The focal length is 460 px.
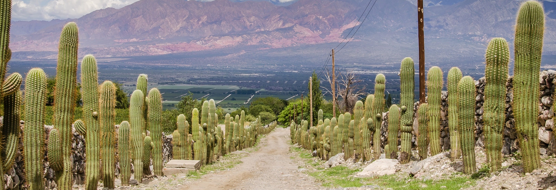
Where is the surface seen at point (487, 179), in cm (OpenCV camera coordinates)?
(413, 166, 895)

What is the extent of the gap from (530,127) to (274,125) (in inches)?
2201

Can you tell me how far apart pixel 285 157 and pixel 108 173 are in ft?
47.8

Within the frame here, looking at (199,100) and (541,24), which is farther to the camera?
(199,100)

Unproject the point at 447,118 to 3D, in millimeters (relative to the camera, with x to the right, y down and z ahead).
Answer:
(4973, 697, 13353)

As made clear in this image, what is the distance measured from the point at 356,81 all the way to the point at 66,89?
32210 millimetres

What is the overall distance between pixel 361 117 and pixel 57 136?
10802 millimetres

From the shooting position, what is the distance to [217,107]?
62.2 meters

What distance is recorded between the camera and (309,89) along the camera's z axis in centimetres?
4780

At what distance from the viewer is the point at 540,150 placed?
9201 mm

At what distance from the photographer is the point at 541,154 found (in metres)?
9.57

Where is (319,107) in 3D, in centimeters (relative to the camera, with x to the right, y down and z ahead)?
(515, 159, 5639)

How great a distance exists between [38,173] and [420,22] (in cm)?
1143

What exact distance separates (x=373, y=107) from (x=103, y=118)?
884 cm

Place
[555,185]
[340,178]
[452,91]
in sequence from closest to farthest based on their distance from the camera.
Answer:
[555,185] → [452,91] → [340,178]

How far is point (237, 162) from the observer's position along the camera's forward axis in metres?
20.3

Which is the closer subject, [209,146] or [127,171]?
[127,171]

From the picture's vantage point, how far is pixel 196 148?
1782 cm

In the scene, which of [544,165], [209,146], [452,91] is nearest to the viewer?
[544,165]

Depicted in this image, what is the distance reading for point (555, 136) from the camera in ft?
23.9

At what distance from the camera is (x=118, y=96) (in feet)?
113

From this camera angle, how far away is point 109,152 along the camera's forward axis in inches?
408

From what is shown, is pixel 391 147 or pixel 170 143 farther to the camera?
pixel 170 143
